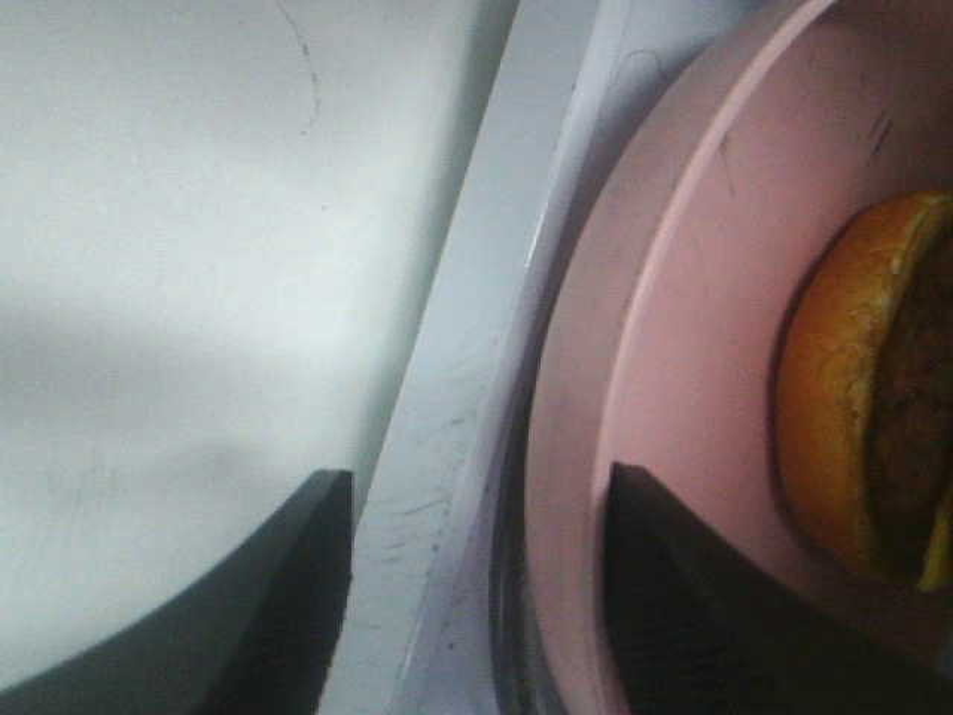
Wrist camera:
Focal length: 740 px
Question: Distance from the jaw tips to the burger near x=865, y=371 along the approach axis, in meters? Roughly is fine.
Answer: The burger near x=865, y=371: 0.06 m.

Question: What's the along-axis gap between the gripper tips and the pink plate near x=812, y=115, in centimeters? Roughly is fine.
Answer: 8 cm or so.

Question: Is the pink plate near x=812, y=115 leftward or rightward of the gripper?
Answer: Looks like right.

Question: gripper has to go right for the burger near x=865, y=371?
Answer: yes

